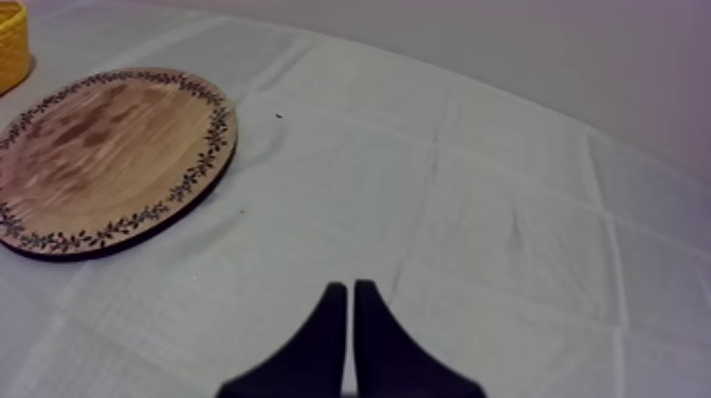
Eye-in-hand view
Question: What is the depth value of the point at (505, 154) (millimeters)?
Answer: 469 millimetres.

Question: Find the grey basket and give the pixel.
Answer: No grey basket visible.

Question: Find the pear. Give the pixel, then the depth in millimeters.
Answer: Pear not visible.

Question: Where in the image do you see a round wooden board, and how far from the camera (in millimeters)?
Answer: (106, 159), 324 millimetres

